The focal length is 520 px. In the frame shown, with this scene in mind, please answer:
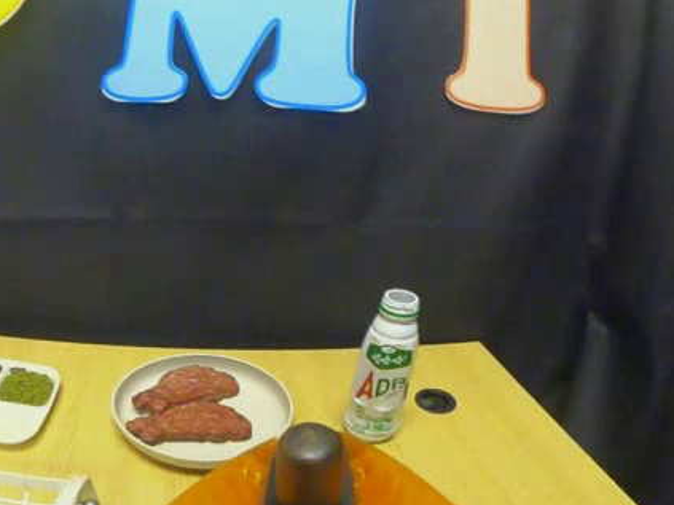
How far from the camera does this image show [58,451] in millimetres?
429

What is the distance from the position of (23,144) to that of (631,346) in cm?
101.9

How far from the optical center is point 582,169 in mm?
811

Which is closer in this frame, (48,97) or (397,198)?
(48,97)

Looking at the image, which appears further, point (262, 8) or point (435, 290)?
point (435, 290)

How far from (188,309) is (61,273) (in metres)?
0.192

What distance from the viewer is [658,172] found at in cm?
75.4

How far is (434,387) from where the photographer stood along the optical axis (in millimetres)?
657

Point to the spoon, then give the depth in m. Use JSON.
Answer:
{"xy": [311, 472], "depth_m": 0.100}

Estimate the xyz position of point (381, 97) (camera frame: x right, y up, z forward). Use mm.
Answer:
(63, 243, 688)

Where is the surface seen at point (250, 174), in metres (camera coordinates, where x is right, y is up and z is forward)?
(-0.114, 0.119, 0.679)

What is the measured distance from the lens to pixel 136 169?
63.5 centimetres

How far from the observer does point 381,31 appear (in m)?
0.655

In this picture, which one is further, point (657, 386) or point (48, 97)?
point (657, 386)

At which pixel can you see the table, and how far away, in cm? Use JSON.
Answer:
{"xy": [540, 472], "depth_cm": 48.4}

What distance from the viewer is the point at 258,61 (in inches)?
24.84

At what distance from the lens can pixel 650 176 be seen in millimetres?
770

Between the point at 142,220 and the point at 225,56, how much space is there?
271mm
